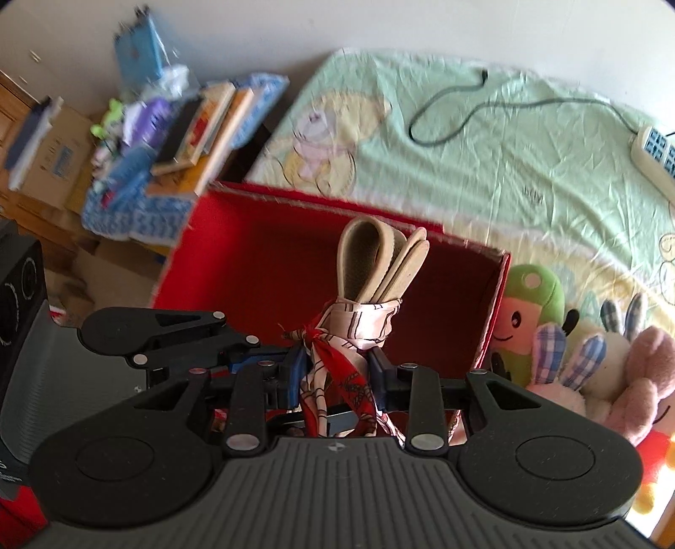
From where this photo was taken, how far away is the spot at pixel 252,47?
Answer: The spot at pixel 252,47 sits about 68.1 cm away.
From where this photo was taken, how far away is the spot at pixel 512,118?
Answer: The spot at pixel 512,118 sits about 43.8 cm away.
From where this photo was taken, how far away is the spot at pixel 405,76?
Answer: The spot at pixel 405,76 sits about 52.5 cm away.
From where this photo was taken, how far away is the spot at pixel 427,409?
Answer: The spot at pixel 427,409 sits about 6.9 cm away.
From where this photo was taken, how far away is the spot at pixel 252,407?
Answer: The spot at pixel 252,407 sits about 6.8 cm away.
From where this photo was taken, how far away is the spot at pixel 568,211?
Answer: The spot at pixel 568,211 sits about 35.8 cm away.
